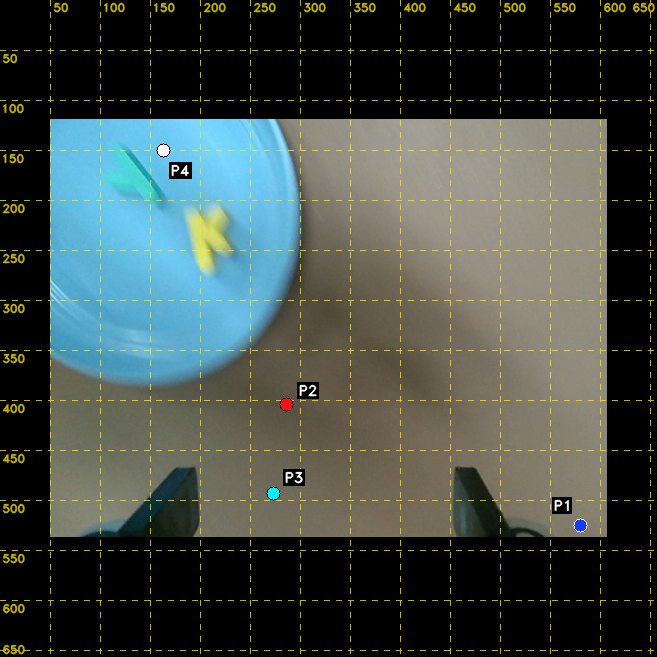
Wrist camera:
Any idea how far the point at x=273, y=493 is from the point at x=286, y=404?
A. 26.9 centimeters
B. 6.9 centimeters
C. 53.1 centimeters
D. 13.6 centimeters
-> B.
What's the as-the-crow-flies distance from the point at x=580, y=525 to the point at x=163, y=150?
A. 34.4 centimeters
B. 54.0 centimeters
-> A.
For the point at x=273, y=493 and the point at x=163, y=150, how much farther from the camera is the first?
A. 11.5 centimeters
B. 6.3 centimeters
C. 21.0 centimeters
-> B.
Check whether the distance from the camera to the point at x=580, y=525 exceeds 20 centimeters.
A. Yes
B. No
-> A.
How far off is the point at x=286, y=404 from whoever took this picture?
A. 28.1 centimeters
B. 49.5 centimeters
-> A.
